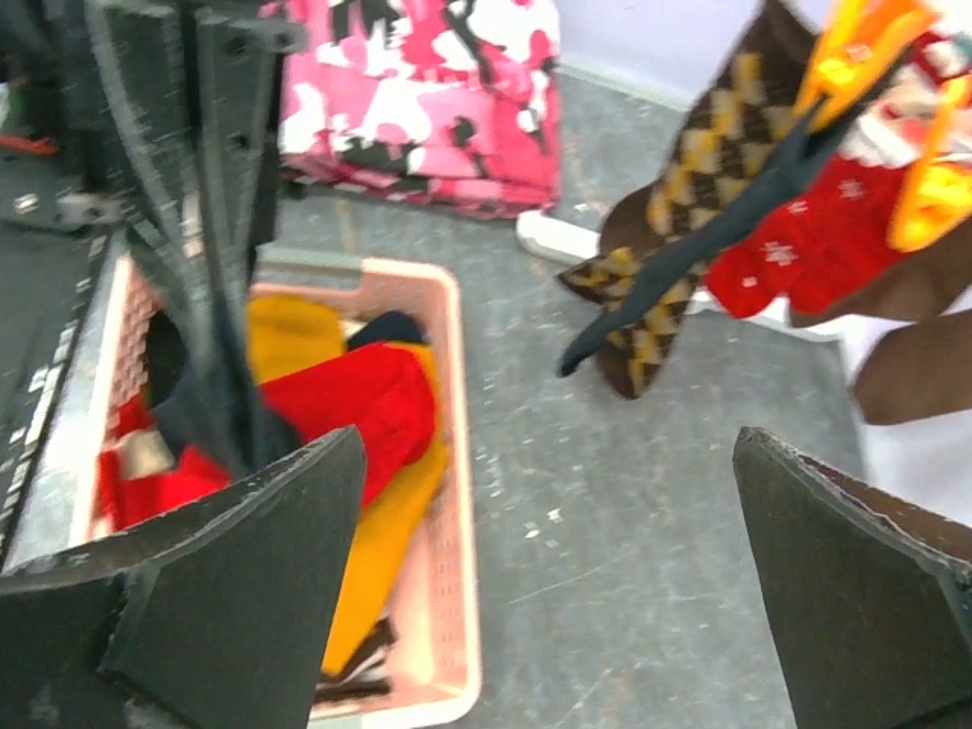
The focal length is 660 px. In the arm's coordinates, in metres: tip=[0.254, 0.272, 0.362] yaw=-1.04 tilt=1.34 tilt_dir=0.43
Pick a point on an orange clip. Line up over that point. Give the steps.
Orange clip: at (949, 189)
Spot straight below the gripper: (347, 594)
Offset right in the picture ≈ 0.122 m
Offset up in the picture ≈ 0.090 m
Picture right, in the arm's axes = (cos(yaw), sin(yaw)) = (cos(-1.04), sin(-1.04)) = (0.506, -0.862)
Picture up, in the arm's axes = (-sin(yaw), cos(yaw)) = (0.862, 0.506)
Move = offset right · picture right + offset up · picture up = 0.122 · (0.506, -0.862) + 0.090 · (0.862, 0.506) = (0.139, -0.060) m
Target = tip + move = (0.254, 0.272) + (0.139, -0.060) = (0.393, 0.212) m
Length of the move = √(0.139² + (-0.060)²) = 0.151 m
Already lined up (within 0.02 m)? 0.151 ≥ 0.02, so no
